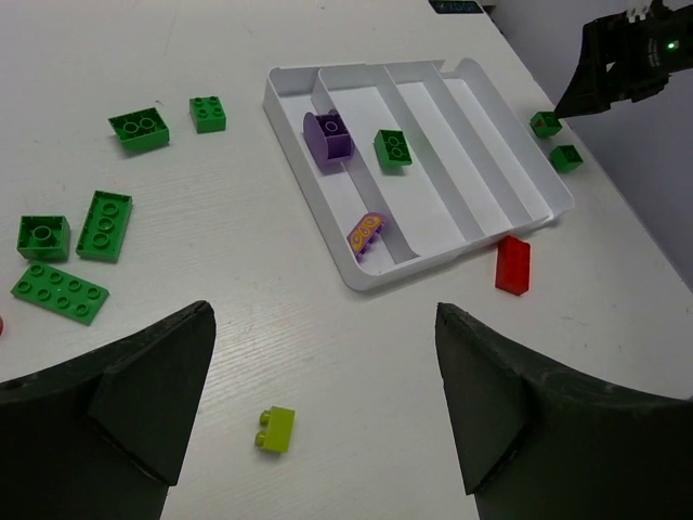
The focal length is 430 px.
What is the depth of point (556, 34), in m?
0.71
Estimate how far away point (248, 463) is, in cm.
34.1
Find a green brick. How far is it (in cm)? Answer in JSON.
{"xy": [392, 147], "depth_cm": 50.4}
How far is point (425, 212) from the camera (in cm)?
50.1
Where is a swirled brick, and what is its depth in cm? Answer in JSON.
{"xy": [366, 232], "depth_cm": 42.9}
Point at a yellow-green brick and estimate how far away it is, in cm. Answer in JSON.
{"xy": [276, 429], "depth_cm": 32.9}
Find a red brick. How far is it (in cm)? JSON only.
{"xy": [513, 264], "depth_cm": 48.8}
